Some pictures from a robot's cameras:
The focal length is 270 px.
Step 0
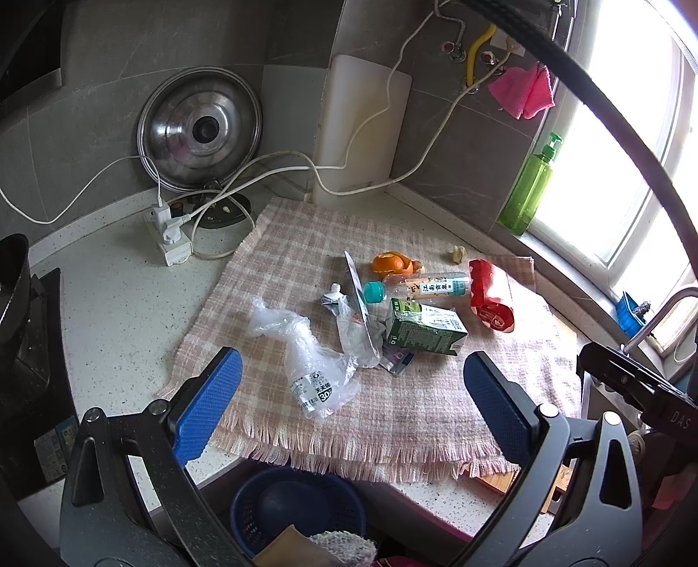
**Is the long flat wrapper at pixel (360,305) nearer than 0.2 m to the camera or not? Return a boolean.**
false

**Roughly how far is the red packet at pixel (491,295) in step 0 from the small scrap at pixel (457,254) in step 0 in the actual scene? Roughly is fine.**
about 0.18 m

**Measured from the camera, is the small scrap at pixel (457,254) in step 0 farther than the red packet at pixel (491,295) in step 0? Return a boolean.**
true

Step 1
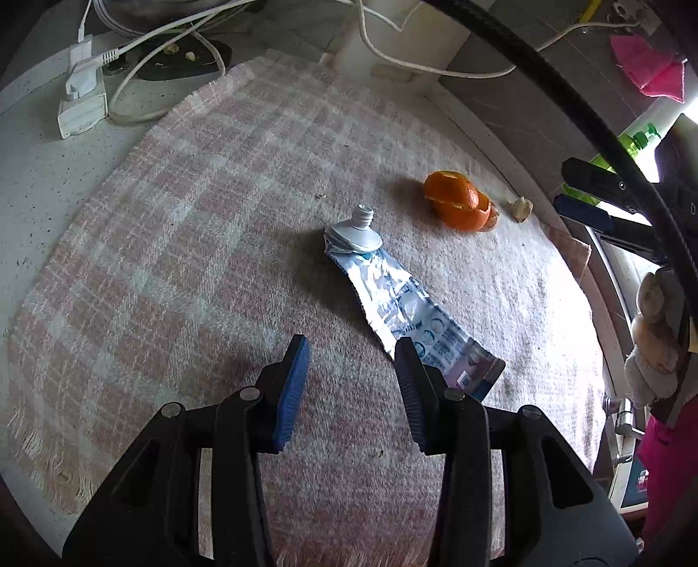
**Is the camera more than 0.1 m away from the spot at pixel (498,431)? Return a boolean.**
false

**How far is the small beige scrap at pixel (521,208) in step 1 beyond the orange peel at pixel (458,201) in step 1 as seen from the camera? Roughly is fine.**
about 0.11 m

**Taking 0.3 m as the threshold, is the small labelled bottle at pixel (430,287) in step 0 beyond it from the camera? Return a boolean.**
true

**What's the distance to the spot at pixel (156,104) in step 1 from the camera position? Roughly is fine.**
about 0.17 m

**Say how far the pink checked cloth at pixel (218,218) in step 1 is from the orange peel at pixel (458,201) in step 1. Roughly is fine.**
about 0.19 m

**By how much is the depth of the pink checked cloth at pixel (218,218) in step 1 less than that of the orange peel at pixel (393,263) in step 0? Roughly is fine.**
0.30 m

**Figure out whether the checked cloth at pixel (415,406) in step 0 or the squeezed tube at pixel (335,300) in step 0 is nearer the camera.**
the checked cloth

